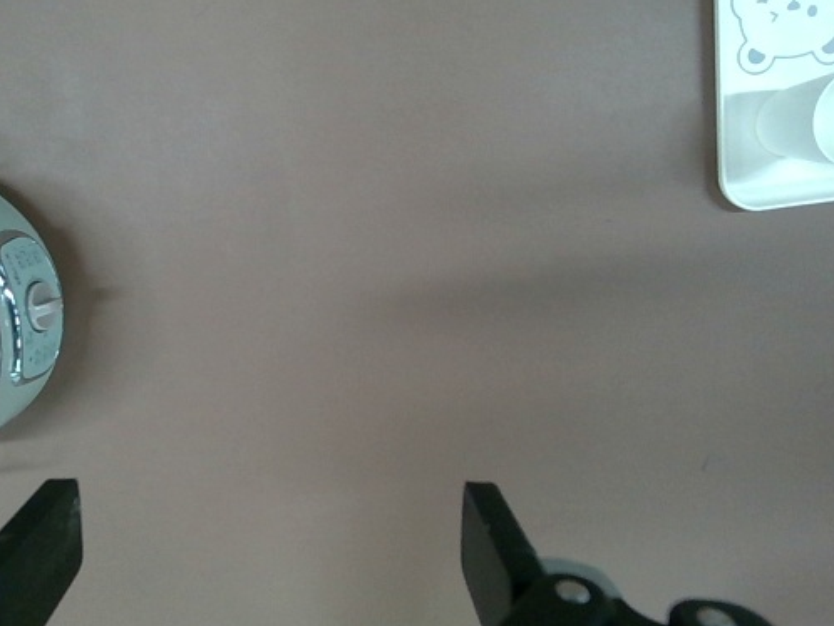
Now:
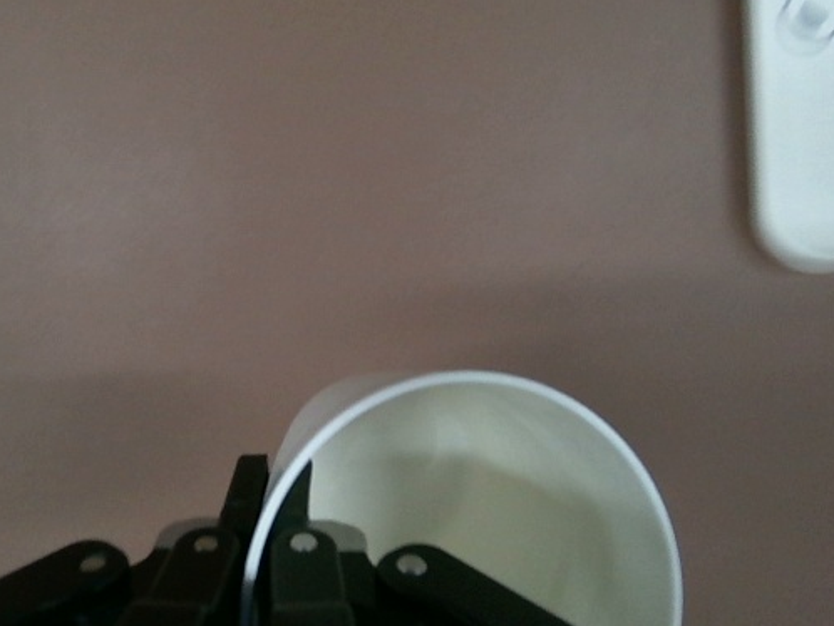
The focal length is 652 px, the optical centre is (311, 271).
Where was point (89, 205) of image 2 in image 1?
[316, 198]
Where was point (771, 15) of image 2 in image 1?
[730, 57]
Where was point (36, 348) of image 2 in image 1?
[288, 284]
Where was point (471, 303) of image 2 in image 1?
[544, 244]
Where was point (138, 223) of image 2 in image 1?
[345, 208]
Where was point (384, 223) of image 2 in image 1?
[491, 199]
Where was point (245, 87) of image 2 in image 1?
[406, 123]
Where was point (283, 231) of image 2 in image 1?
[432, 208]
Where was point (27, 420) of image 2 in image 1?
[285, 326]
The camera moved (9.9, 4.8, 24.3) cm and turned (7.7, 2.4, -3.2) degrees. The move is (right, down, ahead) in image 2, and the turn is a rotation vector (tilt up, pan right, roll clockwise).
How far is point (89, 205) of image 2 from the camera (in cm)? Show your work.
Same point in image 1: (316, 198)
Lens distortion: small
Without the rotation = (316, 198) rotated by (-7.7, -2.4, 3.2) degrees = (290, 286)
Parallax in x = 290 - 89 = 201 px
Pixels from centre = 290 - 311 = -21 px
Depth = (focal length * move right - pixels from centre * move ahead) / parallax = (652 * 9.9 - (-21) * 24.3) / 201 = (6454.8 - (-510.3)) / 201 = 6965.1 / 201 = 34.7 cm
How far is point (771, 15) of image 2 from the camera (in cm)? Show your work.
Same point in image 1: (730, 57)
Lens distortion: small
Without the rotation = (730, 57) rotated by (-7.7, -2.4, 3.2) degrees = (688, 176)
Parallax in y = 176 - 15 = 161 px
Pixels from centre = 176 - 271 = -95 px
Depth = (focal length * move down - pixels from centre * move ahead) / parallax = (652 * 4.8 - (-95) * 24.3) / 161 = (3129.6 - (-2308.5)) / 161 = 5438.1 / 161 = 33.8 cm
